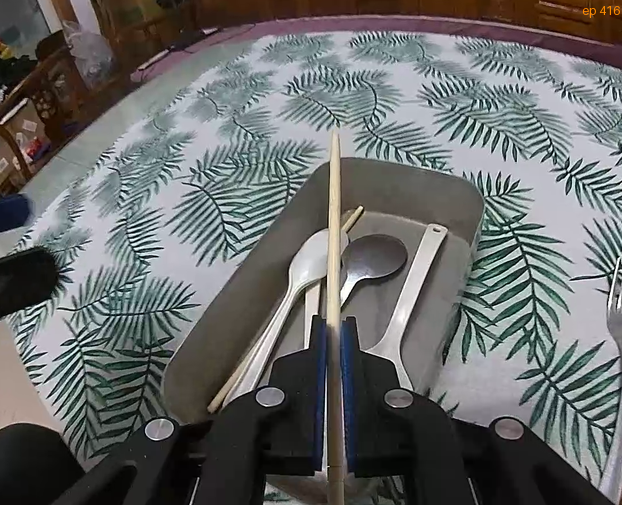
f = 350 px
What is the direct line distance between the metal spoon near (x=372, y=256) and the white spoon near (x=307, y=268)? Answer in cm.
About 4.9cm

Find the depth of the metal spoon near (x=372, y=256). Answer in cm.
About 25.0cm

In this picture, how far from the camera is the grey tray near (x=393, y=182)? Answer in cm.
About 25.0cm

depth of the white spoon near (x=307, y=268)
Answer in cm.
About 24.0cm

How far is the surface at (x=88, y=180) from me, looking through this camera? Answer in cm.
About 48.8cm

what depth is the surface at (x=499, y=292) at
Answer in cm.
About 21.5cm

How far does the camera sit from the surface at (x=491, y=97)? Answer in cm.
About 37.2cm

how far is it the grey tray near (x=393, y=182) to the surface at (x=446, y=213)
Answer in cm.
About 4.5cm

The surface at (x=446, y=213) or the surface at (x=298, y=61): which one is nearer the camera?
The surface at (x=446, y=213)

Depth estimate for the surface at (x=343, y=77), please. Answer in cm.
About 48.6cm

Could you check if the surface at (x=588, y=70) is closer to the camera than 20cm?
Nope

